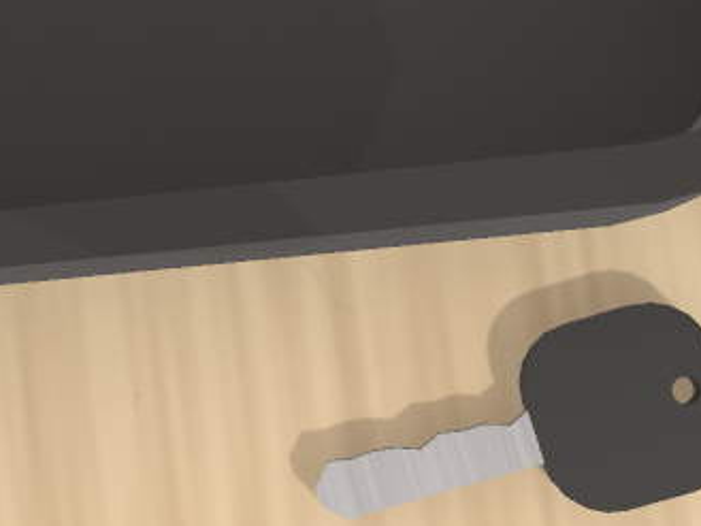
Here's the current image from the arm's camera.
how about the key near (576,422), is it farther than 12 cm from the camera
yes
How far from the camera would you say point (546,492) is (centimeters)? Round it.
It's 17 cm away.
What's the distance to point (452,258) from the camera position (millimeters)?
It's about 171 mm away.
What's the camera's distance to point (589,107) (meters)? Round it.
Approximately 0.17 m.
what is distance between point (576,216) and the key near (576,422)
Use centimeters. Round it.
Best guess: 3 cm.
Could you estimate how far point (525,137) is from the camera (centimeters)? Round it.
Around 17 cm.
